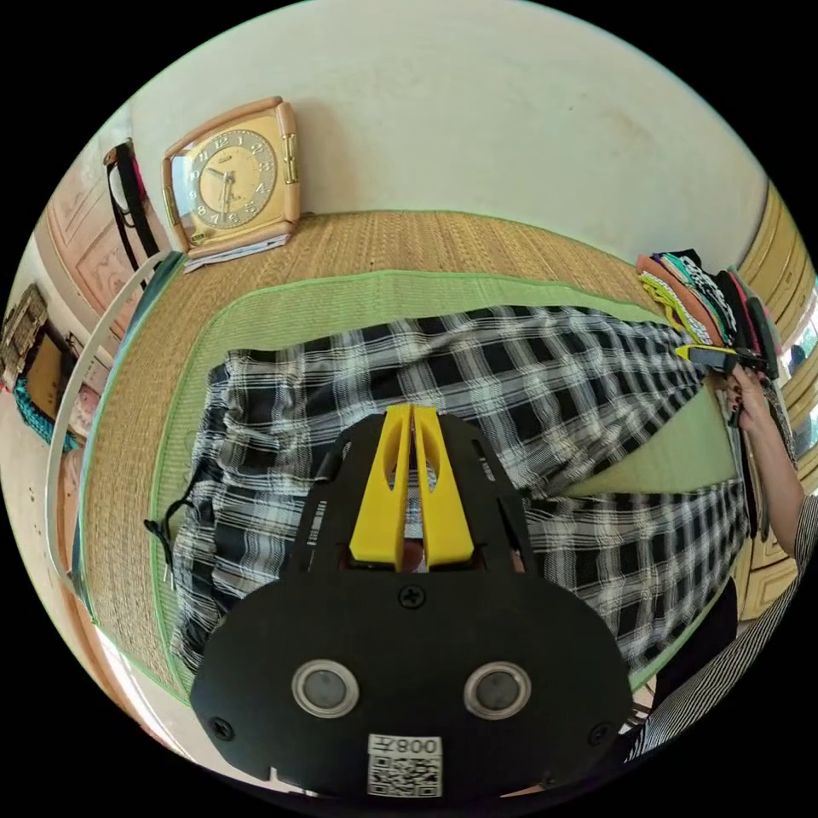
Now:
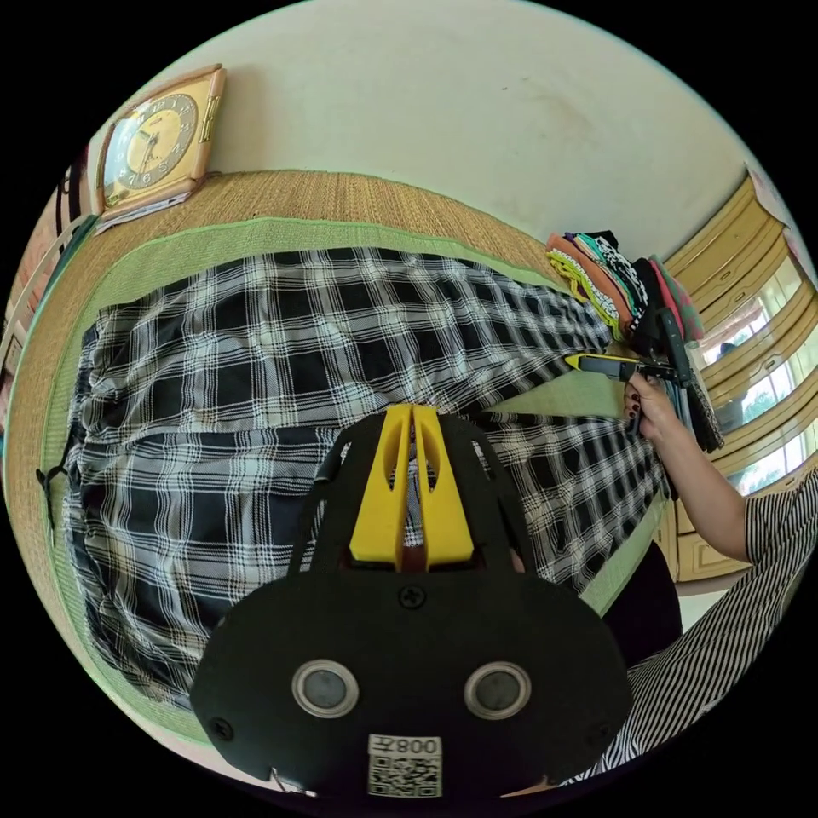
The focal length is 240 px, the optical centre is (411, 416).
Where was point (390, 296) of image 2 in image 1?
[528, 355]
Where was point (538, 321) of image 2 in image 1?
[648, 362]
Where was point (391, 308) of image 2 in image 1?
[532, 368]
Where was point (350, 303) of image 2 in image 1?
[495, 366]
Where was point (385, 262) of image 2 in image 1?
[518, 320]
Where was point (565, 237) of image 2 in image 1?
[652, 257]
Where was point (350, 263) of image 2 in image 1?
[487, 323]
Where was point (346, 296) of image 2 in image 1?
[489, 359]
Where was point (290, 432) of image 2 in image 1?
hidden
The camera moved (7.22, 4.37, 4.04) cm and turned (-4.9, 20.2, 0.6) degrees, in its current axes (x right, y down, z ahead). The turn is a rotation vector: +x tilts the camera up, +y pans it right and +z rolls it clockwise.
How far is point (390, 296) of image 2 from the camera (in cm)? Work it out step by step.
Same point in image 1: (528, 355)
Lens distortion: too large to triangulate
Depth: about 28.2 cm
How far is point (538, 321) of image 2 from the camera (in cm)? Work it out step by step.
Same point in image 1: (648, 362)
Lens distortion: too large to triangulate
Depth: about 40.8 cm
